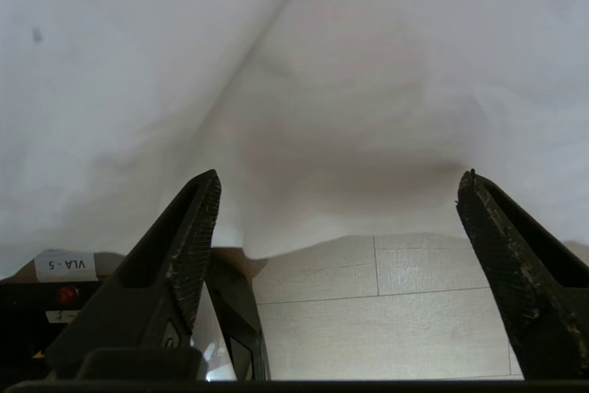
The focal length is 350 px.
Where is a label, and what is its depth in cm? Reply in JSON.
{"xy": [66, 264], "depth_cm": 58.7}
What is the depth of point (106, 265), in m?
0.581
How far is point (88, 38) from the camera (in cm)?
12.5
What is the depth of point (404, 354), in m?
0.821
